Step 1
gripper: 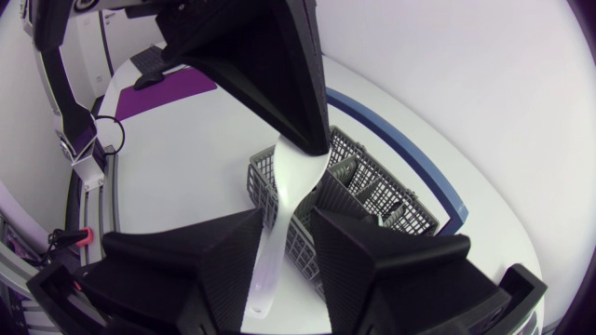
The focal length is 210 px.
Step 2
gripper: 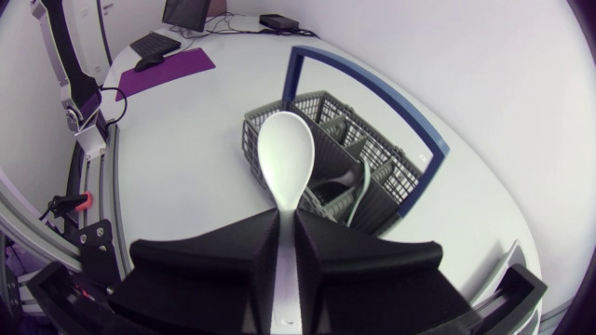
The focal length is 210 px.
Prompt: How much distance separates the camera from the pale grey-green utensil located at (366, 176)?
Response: Roughly 21.0 centimeters.

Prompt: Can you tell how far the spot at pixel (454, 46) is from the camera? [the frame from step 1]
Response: Roughly 43.2 centimeters.

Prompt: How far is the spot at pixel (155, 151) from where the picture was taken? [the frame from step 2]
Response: Roughly 36.8 centimeters.

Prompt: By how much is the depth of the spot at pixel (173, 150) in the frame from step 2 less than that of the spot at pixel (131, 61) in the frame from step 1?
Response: 43.2 centimeters.

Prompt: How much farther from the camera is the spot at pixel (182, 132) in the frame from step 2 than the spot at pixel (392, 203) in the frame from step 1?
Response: 13.8 centimeters.

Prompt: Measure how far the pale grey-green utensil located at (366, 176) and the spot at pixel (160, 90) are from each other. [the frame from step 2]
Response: Roughly 58.7 centimeters.

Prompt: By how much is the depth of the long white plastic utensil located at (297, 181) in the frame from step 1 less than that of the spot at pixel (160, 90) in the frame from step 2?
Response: 41.3 centimeters.

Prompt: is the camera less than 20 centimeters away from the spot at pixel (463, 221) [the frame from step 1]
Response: Yes.

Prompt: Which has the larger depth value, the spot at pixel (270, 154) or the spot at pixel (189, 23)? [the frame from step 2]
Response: The spot at pixel (189, 23).

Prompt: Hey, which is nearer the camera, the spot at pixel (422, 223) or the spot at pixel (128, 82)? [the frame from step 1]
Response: The spot at pixel (422, 223).

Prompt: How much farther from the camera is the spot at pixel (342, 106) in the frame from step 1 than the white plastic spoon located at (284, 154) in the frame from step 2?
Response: 8.8 centimeters.

